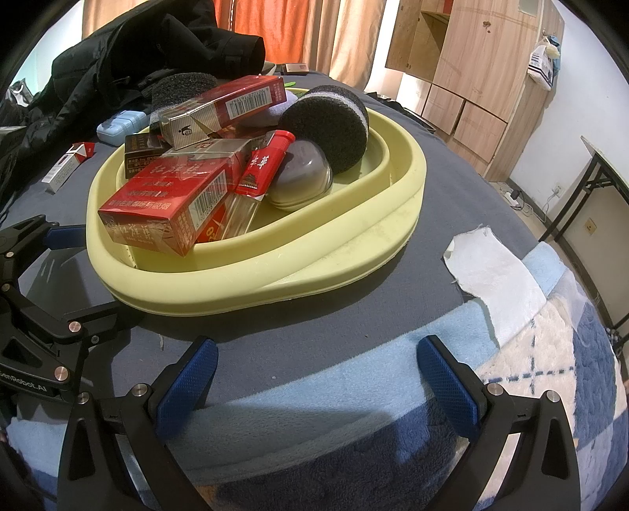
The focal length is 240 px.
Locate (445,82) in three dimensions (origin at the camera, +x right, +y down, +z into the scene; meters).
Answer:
(0.915, -1.322, 1.122)

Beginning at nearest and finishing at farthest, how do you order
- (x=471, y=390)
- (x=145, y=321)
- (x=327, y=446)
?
(x=471, y=390), (x=327, y=446), (x=145, y=321)

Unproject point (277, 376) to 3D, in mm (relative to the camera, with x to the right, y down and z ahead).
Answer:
(-18, 51, 113)

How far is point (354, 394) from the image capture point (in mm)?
107

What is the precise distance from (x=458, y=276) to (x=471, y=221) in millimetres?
80

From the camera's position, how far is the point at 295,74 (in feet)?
1.483

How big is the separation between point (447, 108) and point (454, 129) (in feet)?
0.541

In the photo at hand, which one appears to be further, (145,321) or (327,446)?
(145,321)

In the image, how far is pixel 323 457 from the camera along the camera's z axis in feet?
0.287

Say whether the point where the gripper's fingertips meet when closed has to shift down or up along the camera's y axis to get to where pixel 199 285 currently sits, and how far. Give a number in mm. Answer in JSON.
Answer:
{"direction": "up", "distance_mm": 31}

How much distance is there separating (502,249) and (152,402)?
10.06 inches

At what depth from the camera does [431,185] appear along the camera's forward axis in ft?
0.735

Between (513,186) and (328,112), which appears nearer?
(328,112)

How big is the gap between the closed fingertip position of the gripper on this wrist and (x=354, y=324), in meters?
0.023

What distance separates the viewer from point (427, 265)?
0.519 ft

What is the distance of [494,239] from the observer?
6.93 inches

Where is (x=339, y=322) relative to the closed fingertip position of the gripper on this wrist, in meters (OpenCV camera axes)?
(0.013, -0.009, 0.004)

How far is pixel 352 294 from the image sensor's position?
0.144m

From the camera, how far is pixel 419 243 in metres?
0.171

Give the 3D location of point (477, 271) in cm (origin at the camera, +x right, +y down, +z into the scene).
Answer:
(12.2, -0.1, 15.3)

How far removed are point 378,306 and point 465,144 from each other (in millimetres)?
1722

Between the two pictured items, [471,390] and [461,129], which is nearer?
[471,390]

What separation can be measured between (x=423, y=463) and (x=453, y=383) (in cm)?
5.0

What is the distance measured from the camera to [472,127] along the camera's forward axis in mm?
1133

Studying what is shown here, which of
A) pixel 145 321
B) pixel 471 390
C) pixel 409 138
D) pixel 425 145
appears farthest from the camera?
pixel 425 145

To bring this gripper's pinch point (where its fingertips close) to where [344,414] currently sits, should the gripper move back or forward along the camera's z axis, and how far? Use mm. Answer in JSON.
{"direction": "back", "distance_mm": 28}

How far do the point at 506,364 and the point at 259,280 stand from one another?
152 mm
